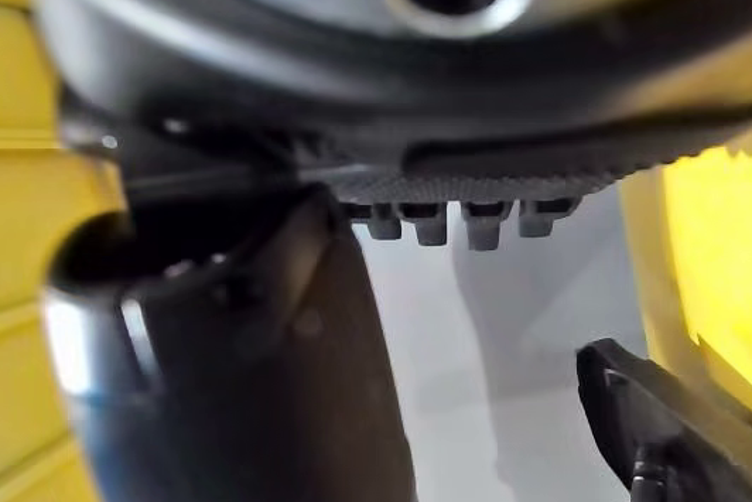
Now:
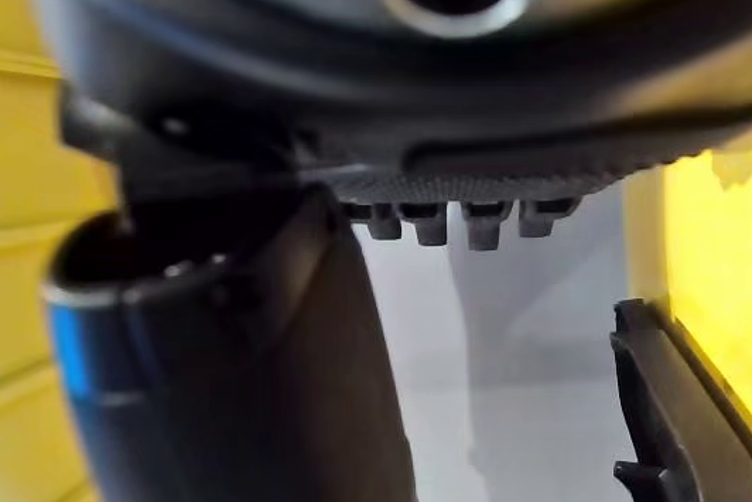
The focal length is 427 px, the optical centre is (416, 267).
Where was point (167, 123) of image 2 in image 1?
on the gripper
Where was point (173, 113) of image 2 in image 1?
on the gripper
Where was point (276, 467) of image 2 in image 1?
on the gripper
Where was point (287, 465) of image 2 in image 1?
on the gripper
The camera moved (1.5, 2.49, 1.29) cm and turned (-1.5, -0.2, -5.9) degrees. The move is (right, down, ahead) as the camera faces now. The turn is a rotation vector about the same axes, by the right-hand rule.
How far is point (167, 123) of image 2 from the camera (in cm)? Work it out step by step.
In image 1: it moves with the camera, so can't triangulate
Estimated depth ≈ 5.8 cm
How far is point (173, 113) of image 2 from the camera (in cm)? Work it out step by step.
In image 1: it moves with the camera, so can't triangulate
Estimated depth ≈ 5.8 cm
